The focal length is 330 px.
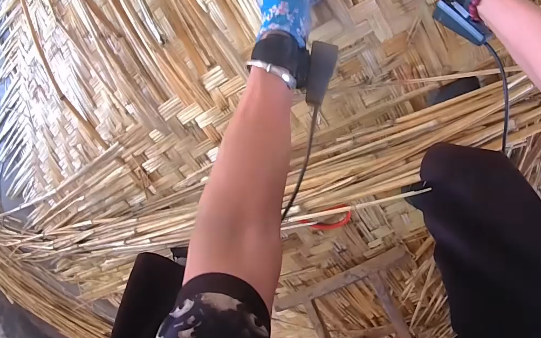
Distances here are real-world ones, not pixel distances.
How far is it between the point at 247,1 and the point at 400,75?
24.6cm

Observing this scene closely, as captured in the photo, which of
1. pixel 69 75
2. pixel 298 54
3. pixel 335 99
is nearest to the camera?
pixel 298 54

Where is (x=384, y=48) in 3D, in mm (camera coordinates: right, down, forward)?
(160, -170, 427)

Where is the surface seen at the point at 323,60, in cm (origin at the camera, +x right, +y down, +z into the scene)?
(5.5, -11.5, 33.5)

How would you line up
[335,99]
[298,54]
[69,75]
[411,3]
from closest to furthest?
1. [298,54]
2. [411,3]
3. [335,99]
4. [69,75]

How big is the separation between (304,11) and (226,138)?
17.1cm

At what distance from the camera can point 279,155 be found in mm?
306

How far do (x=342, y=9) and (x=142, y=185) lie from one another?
48.7 centimetres

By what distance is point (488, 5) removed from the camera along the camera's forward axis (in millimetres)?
223

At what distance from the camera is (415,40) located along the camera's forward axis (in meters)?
0.41

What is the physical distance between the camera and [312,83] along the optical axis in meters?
0.34

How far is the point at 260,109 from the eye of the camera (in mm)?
298

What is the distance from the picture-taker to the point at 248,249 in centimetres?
25.5

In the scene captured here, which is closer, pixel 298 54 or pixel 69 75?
pixel 298 54

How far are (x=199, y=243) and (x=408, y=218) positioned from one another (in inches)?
17.34

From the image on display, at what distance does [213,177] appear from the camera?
0.903 feet

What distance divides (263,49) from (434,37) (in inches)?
10.61

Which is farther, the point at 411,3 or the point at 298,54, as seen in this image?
the point at 411,3

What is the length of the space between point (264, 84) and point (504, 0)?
0.785ft

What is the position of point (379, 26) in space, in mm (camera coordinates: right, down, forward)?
(148, -197, 412)

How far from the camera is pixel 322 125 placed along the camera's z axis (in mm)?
499

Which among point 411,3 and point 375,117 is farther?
point 375,117

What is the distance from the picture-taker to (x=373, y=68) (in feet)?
1.46
